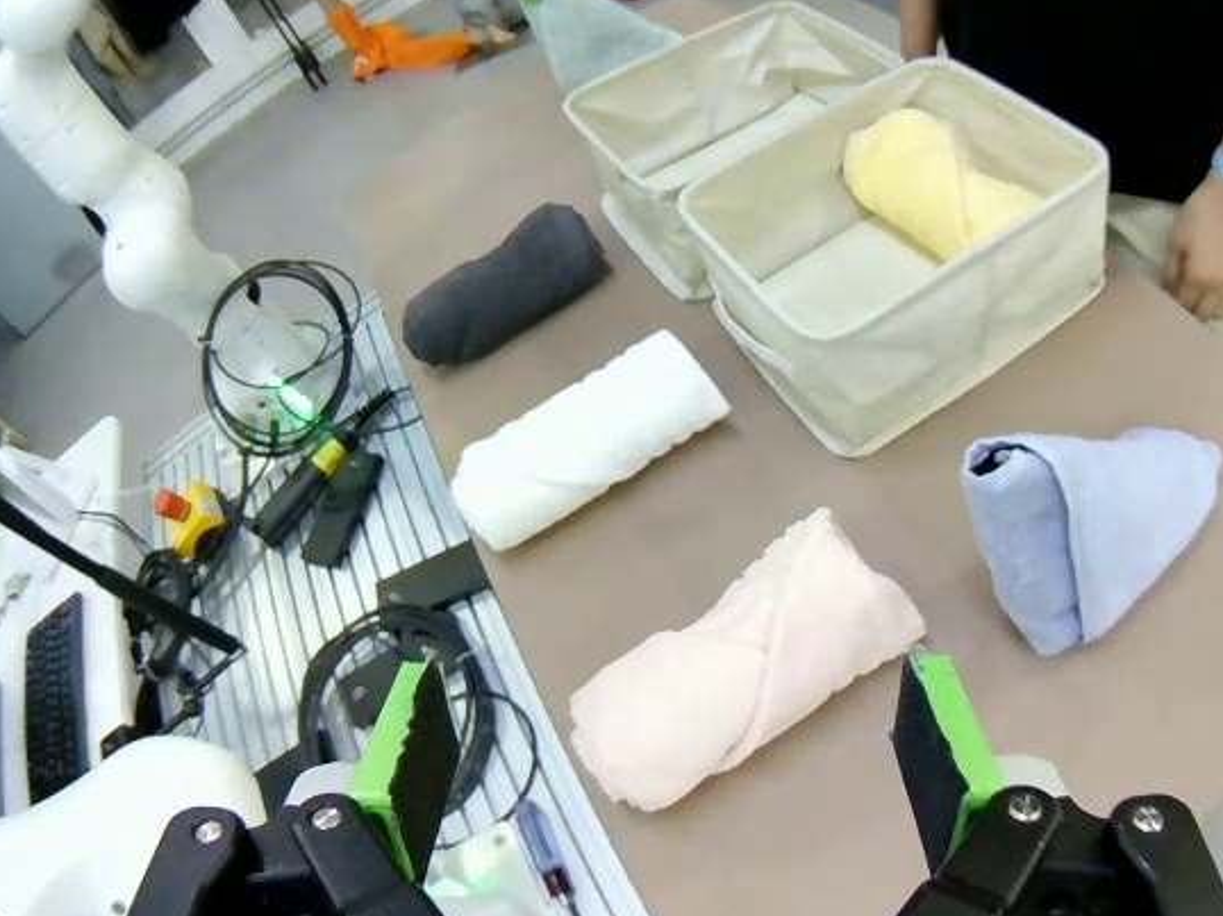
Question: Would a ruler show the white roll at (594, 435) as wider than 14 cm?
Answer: No.

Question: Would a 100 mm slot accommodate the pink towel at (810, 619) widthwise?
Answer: Yes.

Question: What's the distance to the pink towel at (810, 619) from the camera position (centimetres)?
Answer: Around 47.4 cm.

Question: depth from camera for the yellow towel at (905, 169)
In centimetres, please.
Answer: It's 64.9 cm away.

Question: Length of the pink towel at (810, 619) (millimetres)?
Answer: I make the pink towel at (810, 619) about 207 mm.

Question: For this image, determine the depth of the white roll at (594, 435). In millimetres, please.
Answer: Its depth is about 616 mm.

